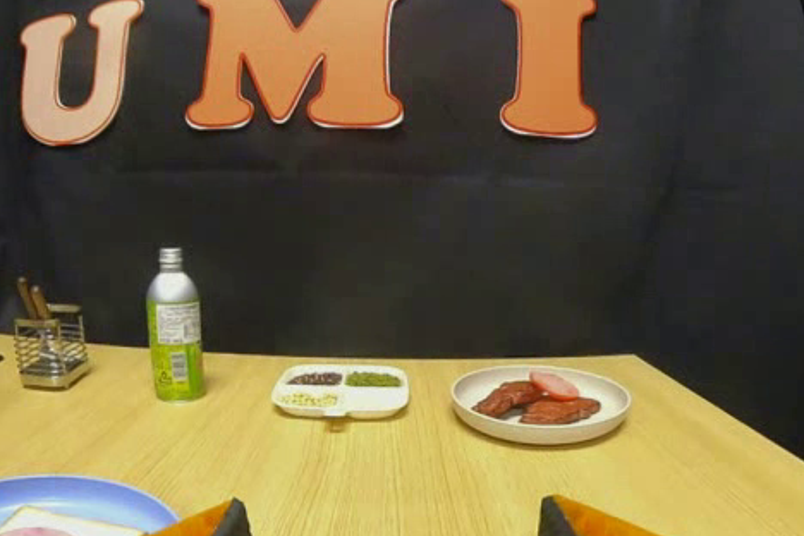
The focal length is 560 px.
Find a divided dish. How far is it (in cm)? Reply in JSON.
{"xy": [339, 392], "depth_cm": 64.3}
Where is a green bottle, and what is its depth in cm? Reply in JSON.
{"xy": [172, 327], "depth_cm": 61.1}
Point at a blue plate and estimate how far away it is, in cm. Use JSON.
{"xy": [48, 492], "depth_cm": 31.9}
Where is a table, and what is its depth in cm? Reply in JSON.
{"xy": [385, 464], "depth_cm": 49.2}
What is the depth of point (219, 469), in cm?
46.0
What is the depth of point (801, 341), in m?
0.782
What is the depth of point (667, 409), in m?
0.609
